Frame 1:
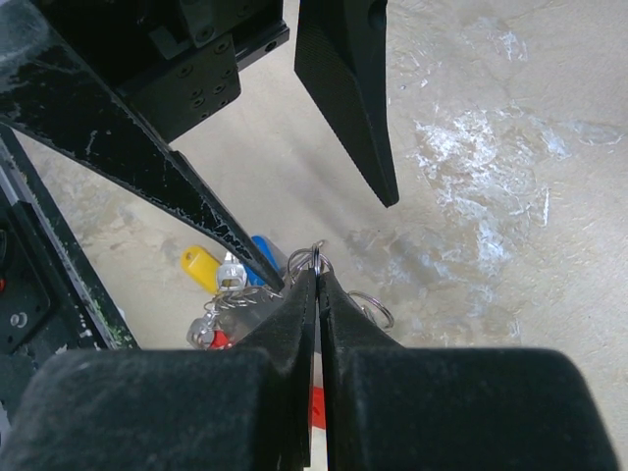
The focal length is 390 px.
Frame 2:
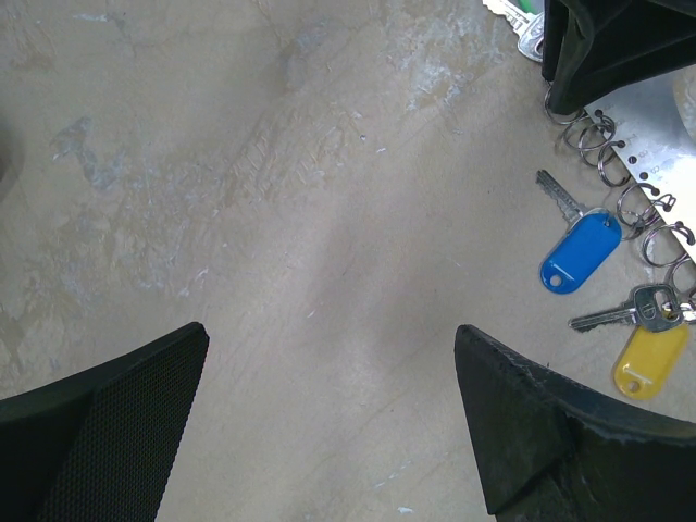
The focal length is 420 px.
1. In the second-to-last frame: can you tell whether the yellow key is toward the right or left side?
left
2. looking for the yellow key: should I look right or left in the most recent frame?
right
